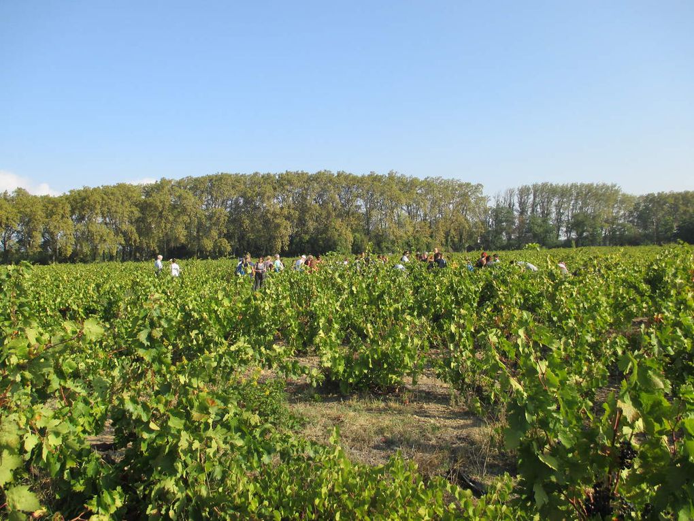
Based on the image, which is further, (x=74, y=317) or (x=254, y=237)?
(x=254, y=237)

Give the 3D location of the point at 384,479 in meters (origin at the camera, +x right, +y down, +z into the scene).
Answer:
(0.19, 1.12, 2.31)

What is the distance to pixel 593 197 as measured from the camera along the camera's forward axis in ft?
237

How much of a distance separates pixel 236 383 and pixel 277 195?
51.7 meters

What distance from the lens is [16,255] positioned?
4634 cm

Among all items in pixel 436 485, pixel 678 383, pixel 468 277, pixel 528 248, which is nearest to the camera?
pixel 436 485

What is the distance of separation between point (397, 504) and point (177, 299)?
6.11m

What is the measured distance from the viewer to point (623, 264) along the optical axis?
1197 cm

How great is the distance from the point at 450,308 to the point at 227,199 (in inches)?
2008

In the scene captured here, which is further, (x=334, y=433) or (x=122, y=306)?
(x=122, y=306)

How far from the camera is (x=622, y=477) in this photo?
79.7 inches

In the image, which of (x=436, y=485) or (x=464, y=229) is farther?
(x=464, y=229)

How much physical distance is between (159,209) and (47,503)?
5289 cm

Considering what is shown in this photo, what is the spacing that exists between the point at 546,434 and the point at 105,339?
471 cm

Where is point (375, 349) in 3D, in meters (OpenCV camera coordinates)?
(0.33, 1.05, 5.35)

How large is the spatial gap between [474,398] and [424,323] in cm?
167

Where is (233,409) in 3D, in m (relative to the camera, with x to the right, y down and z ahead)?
(-0.68, 0.89, 2.69)

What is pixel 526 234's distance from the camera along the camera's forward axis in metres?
68.2

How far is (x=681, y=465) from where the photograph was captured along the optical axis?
5.19 ft

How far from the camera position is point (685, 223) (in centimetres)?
5391

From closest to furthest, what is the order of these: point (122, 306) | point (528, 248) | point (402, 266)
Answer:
1. point (122, 306)
2. point (528, 248)
3. point (402, 266)

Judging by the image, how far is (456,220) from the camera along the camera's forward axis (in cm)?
5847

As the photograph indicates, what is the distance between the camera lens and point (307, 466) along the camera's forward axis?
2451 mm
